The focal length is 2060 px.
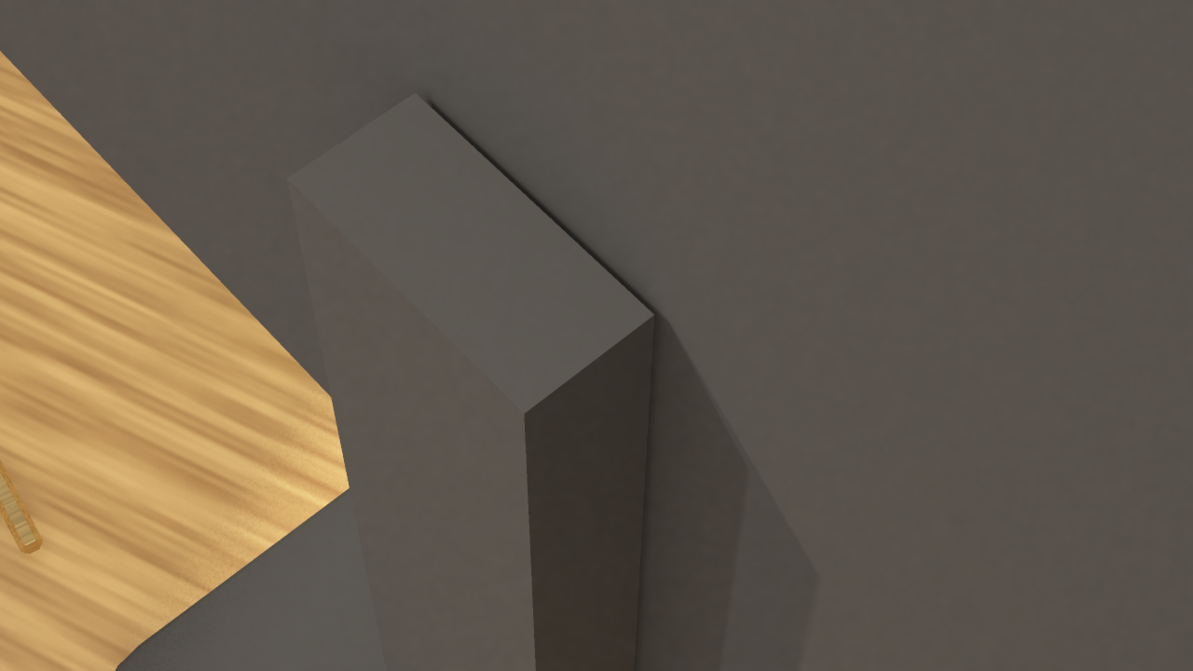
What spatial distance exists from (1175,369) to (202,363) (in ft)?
1.47

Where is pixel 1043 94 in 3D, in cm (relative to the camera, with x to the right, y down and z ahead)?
(4.3, -2.3, 19.9)

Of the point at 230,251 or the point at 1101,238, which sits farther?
the point at 230,251

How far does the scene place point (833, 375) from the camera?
269 mm

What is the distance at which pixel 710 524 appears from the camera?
1.099ft

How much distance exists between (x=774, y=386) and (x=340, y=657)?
30.2 centimetres

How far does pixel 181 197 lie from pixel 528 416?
20.6 cm

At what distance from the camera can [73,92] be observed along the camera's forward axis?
49.5cm

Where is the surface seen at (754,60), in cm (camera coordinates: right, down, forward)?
(1.8, -3.2, 23.8)

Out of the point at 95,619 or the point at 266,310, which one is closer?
the point at 266,310

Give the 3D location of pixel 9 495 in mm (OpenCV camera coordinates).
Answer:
(-168, 46, 590)

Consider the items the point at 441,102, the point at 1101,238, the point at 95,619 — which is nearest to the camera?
the point at 1101,238

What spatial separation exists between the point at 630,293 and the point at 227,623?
29.7cm

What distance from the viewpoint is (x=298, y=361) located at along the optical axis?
478 millimetres

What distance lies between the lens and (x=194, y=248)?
19.38 inches

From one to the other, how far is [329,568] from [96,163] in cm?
17.2

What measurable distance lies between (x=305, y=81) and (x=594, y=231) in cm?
8.4

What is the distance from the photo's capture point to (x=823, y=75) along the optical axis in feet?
0.75

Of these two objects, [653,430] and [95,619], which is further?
[95,619]

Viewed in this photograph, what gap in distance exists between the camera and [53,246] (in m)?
0.64

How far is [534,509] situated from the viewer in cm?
31.7

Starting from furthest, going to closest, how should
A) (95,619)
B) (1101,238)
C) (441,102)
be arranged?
(95,619) → (441,102) → (1101,238)

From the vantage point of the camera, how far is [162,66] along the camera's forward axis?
1.392 feet
